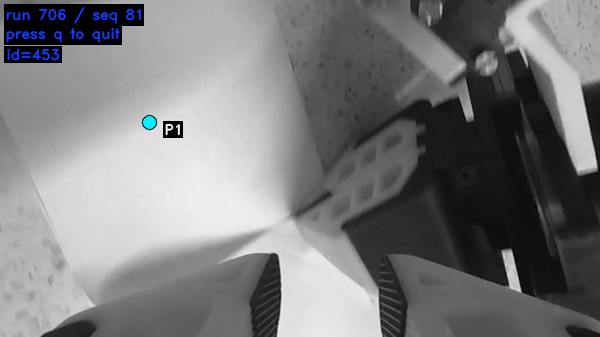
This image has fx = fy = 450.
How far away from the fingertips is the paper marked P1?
The paper marked P1 is 9.6 cm away.

